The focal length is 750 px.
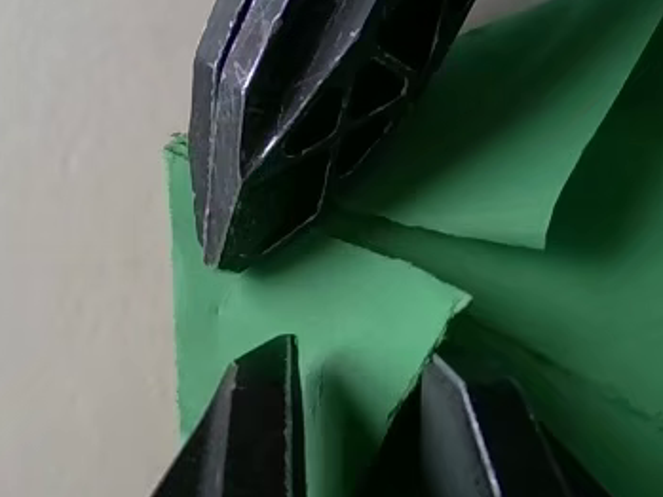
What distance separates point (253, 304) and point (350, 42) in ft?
0.139

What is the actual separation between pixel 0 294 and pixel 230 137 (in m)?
0.060

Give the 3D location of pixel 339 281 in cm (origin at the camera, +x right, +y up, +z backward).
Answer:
(0.1, -0.5, -11.0)

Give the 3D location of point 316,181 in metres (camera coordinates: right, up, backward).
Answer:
(-0.002, 0.010, -0.110)

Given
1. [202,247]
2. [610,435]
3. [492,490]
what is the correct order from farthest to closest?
[202,247] → [610,435] → [492,490]

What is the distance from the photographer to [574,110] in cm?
10.9

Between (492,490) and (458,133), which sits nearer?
(492,490)

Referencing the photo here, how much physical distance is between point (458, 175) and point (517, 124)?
1.1 centimetres

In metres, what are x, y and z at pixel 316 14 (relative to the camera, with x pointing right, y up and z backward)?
(-0.002, 0.031, -0.101)

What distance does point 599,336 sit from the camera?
0.327ft

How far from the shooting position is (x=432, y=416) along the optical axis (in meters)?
0.081

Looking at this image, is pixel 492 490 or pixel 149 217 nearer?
pixel 492 490

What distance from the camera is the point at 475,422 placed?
0.072m

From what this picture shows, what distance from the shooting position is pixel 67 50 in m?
0.161

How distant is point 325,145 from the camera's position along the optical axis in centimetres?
10.5

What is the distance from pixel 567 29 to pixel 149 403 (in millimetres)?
87

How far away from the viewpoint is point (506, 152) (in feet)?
0.367

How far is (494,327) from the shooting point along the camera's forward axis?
10.5 cm

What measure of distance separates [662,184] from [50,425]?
0.100m

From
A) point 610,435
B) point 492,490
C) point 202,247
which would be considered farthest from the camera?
point 202,247

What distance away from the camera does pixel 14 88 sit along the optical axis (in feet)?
0.526

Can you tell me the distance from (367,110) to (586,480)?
5.7 cm

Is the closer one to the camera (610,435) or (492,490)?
(492,490)
